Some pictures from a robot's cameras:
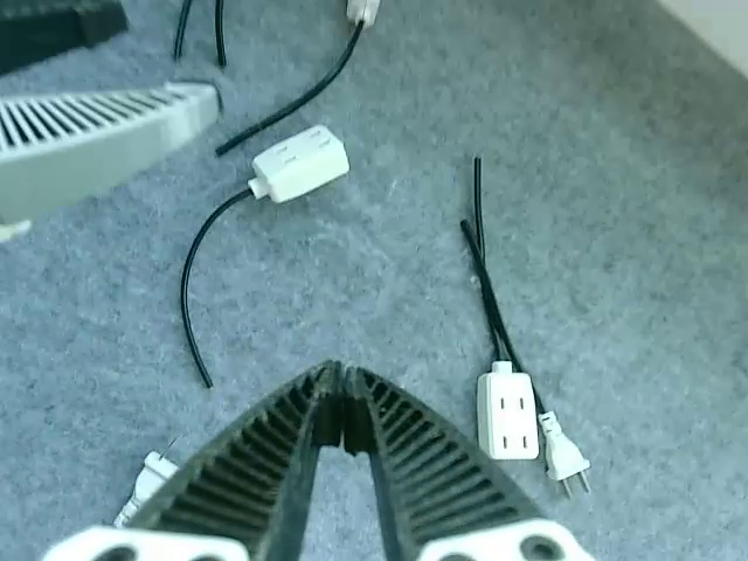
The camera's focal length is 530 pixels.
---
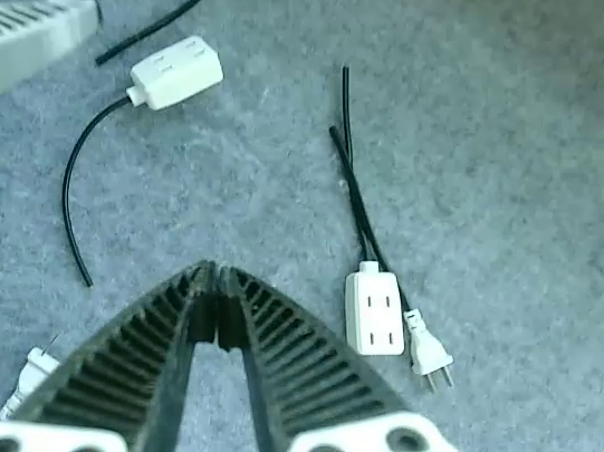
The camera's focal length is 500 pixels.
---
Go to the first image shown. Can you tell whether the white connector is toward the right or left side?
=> left
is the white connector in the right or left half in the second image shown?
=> left
